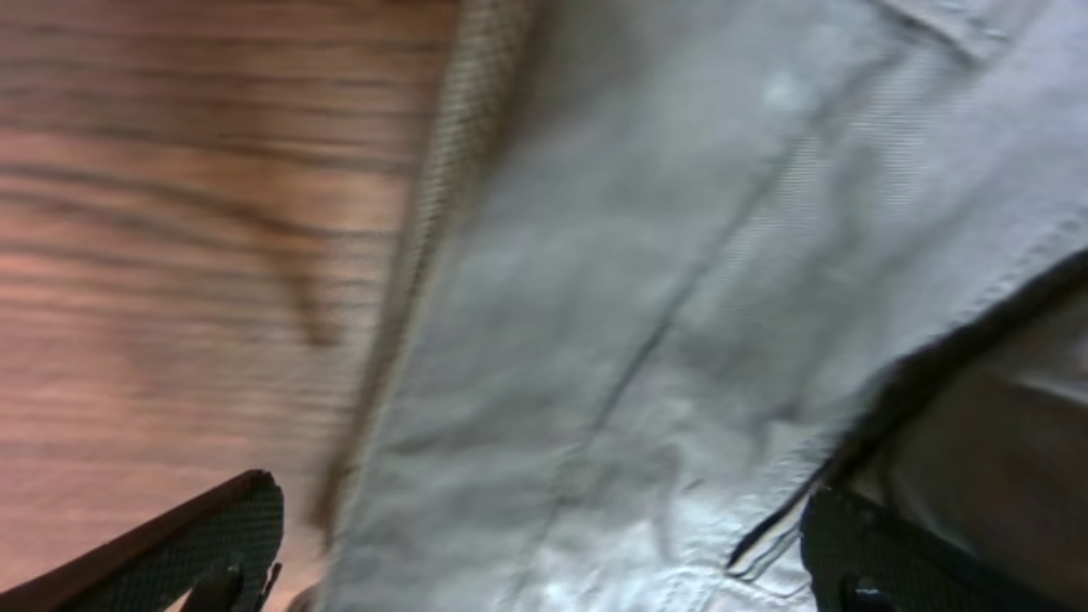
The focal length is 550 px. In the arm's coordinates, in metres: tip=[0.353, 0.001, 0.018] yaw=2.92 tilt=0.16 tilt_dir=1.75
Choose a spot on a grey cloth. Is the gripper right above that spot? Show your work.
Grey cloth: pixel (787, 172)
Where the gripper would land: (534, 402)
Gap right in the image ≈ 0.042 m
Gap up in the image ≈ 0.049 m
Image right, in the arm's axes = (cos(yaw), sin(yaw)) = (cos(2.92), sin(2.92)) = (-0.976, 0.220)
Image up, in the arm's axes = (-sin(yaw), cos(yaw)) = (-0.220, -0.976)
Move = gap right × image right + gap up × image up = 0.042 × (-0.976, 0.220) + 0.049 × (-0.220, -0.976) = (-0.052, -0.039) m
Goal = tip + move = (0.353, 0.001) + (-0.052, -0.039) = (0.301, -0.038) m
Distance to move = √((-0.052)² + (-0.039)²) = 0.065 m
Lined up (within 0.02 m)? 0.065 ≥ 0.02, so no
